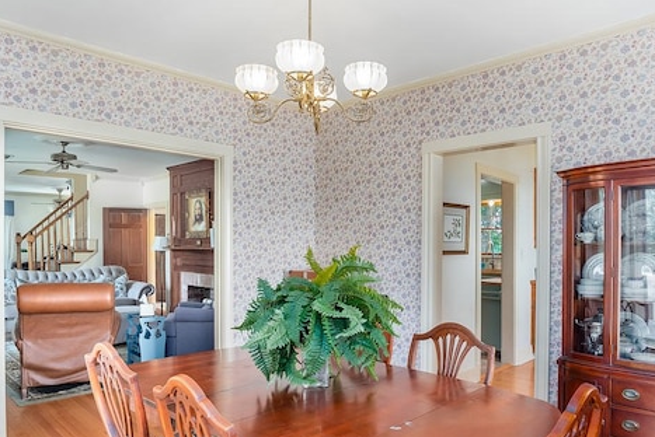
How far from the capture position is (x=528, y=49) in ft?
10.5

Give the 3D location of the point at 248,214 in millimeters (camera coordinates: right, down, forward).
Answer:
(-689, -25, 4258)

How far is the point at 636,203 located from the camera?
2.48 m

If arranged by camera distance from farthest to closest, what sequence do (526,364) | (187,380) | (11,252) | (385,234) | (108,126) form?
(11,252) > (526,364) > (385,234) > (108,126) > (187,380)

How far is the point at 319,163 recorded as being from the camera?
476cm

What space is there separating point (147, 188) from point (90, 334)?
19.1 ft

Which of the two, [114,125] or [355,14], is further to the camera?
[114,125]

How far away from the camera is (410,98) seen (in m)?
3.97

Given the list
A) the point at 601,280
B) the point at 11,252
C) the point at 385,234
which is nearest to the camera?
the point at 601,280

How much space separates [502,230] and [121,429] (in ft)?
14.6

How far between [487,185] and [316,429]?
6.22 metres

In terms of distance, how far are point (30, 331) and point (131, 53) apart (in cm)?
244

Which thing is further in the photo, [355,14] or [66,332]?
[66,332]

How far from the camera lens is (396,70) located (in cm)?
367

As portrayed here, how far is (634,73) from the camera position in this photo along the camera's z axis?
277cm

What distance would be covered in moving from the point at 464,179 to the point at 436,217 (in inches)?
46.2

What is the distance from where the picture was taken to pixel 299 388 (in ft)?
6.25

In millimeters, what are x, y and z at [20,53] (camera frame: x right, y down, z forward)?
(-1905, -1019, 3099)

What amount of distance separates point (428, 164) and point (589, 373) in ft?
6.30

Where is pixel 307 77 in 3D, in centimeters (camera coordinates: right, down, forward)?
(-8, -58, 202)

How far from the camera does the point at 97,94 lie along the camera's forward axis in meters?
3.41

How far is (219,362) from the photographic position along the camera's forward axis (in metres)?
2.33
